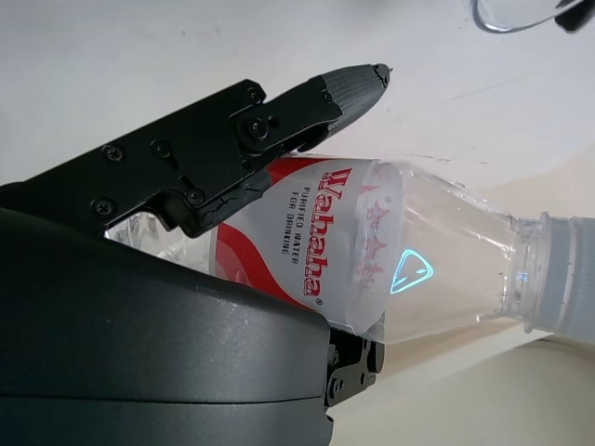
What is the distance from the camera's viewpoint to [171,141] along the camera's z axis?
0.08 metres

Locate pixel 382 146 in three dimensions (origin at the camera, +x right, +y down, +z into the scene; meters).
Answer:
(0.080, -0.080, 0.376)

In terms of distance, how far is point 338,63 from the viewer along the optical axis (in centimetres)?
24.5

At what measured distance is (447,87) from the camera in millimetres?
318

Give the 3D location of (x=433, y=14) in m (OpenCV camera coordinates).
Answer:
(0.082, -0.134, 0.232)

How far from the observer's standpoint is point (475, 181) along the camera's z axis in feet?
2.03

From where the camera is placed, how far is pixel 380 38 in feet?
0.78

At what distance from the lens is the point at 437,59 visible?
0.28 m

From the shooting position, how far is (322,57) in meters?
0.23

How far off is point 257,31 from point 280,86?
1.81 inches

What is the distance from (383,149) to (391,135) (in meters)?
0.02

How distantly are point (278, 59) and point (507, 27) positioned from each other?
17.9 cm

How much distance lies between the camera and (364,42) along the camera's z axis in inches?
9.26

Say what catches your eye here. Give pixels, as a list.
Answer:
- red-and-white label (307, 237)
